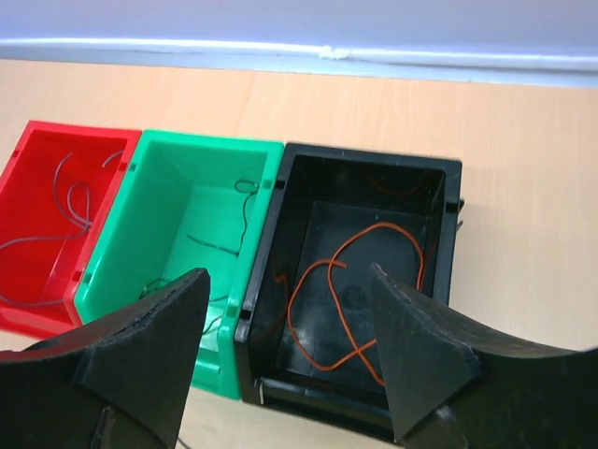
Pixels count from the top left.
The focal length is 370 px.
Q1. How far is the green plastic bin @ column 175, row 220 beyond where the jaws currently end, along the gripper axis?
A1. 14.1 centimetres

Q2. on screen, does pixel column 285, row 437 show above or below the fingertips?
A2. below

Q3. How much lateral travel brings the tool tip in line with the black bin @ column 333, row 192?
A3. 3.2 centimetres right

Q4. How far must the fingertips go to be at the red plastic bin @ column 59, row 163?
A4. 30.0 centimetres

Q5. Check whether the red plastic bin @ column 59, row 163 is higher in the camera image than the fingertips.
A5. yes

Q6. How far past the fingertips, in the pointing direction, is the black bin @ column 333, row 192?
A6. 13.6 centimetres

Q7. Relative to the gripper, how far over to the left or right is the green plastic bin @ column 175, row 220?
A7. 10.9 centimetres left

